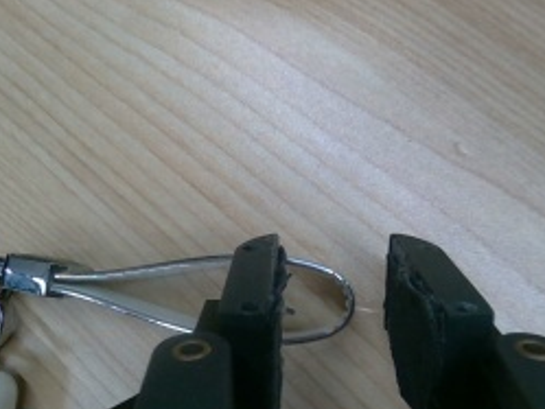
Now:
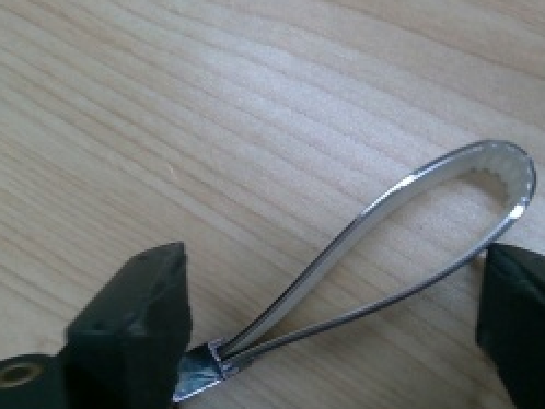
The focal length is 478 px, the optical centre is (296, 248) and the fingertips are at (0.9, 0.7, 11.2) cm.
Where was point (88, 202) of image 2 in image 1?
out of view
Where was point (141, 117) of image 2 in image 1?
[37, 92]
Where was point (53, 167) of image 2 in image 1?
out of view
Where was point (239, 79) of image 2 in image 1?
[127, 74]
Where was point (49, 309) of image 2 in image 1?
out of view
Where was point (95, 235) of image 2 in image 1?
out of view
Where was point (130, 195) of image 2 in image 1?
[16, 161]
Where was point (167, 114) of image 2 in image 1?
[60, 95]
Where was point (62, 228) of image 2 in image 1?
out of view
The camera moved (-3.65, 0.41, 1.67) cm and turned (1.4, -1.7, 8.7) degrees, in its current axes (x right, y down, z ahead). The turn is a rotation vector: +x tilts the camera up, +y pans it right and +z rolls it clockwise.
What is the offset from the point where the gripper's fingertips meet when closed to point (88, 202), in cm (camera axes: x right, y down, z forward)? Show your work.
In image 1: out of view, so can't triangulate
Estimated depth ≈ 12.5 cm
Right of the camera = (x - centre x) × depth / focal length = (88 - 296) × 12.5 / 478 = -5.4 cm
Down from the camera = (y - centre y) × depth / focal length = (202 - 248) × 12.5 / 478 = -1.2 cm
Offset = (right, down, depth) - fingertips = (-5.4, -1.2, 12.5) - (0.9, 0.7, 11.2) = (-6.3, -1.9, 1.3) cm
Between the fingers? no
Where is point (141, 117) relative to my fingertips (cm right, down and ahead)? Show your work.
In image 1: (37, 92)
Lens distortion: small
Corrected for the turn = (37, 92) rotated by (-1.4, 1.7, -8.7) degrees = (38, 146)
Shift in x = 38 - 141 = -103 px
Pixels from centre = 38 - 296 = -258 px
Depth = (focal length × move right - pixels from centre × move ahead) / shift = (478 × (-3.65) - (-258) × 1.67) / (-103) = (-1744.7 - (-430.86)) / (-103) = -1313.84 / (-103) = 12.8 cm
Right of the camera = (x - centre x) × depth / focal length = (141 - 296) × 12.8 / 478 = -4.2 cm
Down from the camera = (y - centre y) × depth / focal length = (117 - 248) × 12.8 / 478 = -3.5 cm
Offset = (right, down, depth) - fingertips = (-4.2, -3.5, 12.8) - (0.9, 0.7, 11.2) = (-5.1, -4.2, 1.6) cm
Between the fingers? no
